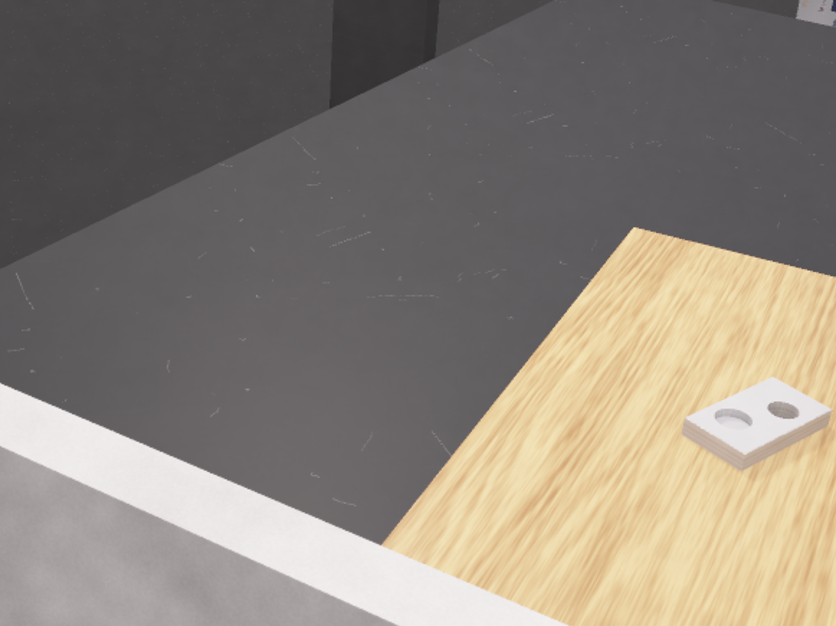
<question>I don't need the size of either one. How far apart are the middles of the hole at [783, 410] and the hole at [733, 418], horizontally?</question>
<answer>Roughly 0.037 metres</answer>
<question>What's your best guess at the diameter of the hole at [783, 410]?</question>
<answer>Roughly 0.020 metres</answer>
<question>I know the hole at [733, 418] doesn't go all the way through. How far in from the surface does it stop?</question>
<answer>Roughly 0.006 metres</answer>
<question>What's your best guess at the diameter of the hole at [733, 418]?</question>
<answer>Roughly 0.023 metres</answer>
